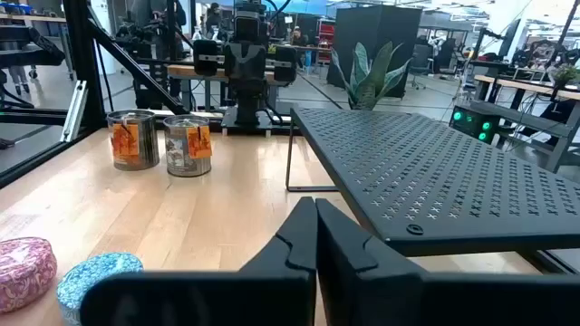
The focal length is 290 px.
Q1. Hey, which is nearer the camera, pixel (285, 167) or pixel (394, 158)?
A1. Pixel (394, 158).

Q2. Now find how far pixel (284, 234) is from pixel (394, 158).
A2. 22.6 centimetres.

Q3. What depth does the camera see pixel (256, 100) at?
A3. 72.7 centimetres.

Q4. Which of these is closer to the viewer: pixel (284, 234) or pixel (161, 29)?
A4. Pixel (284, 234).

